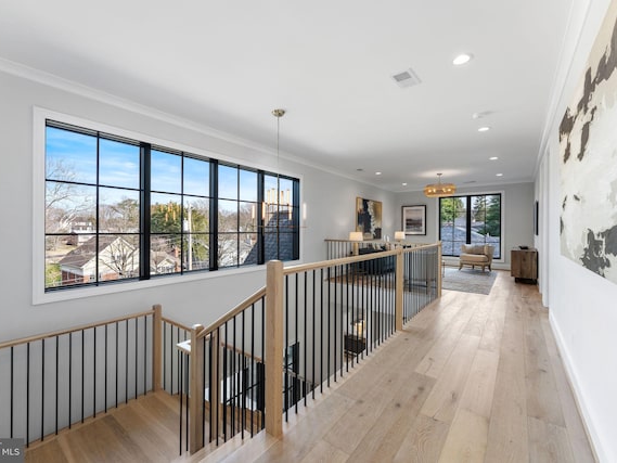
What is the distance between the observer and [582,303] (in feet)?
6.97

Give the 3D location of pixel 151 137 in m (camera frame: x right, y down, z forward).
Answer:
(-1.95, -1.17, 3.50)

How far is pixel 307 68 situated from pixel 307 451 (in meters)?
2.91

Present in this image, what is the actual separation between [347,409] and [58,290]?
2.96 metres

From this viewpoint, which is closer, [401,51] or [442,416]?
[442,416]

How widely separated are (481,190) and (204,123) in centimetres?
896

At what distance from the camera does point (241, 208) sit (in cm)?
480

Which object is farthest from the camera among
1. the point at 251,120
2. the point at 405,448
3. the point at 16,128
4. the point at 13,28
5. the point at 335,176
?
the point at 335,176

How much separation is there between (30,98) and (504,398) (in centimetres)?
474

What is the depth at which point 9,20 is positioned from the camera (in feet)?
6.41

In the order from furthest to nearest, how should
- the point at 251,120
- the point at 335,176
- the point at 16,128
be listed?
the point at 335,176 → the point at 251,120 → the point at 16,128

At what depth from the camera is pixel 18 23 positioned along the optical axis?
199 cm

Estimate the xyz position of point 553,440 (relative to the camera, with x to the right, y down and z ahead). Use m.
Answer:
(1.44, 1.23, 1.77)

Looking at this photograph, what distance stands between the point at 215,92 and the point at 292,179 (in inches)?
119

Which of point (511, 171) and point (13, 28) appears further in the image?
point (511, 171)

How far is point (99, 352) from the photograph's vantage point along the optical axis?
119 inches

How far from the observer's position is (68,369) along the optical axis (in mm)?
2791

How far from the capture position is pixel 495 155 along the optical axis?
5879mm

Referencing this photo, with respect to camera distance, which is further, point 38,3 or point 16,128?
point 16,128

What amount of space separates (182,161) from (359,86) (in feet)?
8.28

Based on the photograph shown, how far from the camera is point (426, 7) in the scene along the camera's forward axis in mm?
1934

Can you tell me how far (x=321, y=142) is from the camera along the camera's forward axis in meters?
4.95

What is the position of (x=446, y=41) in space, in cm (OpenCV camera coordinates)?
(107, -148, 231)
